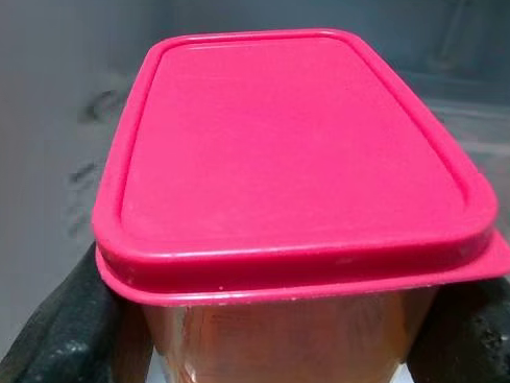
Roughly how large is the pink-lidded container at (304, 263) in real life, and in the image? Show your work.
Actual span ~ 7.9 cm
Edge pixels: (136, 80), (397, 364)
Span in pixels = sqrt((397 - 136)**2 + (364 - 80)**2) = 386 px
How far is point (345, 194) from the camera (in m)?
0.07
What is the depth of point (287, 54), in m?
0.11
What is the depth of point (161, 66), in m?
0.10
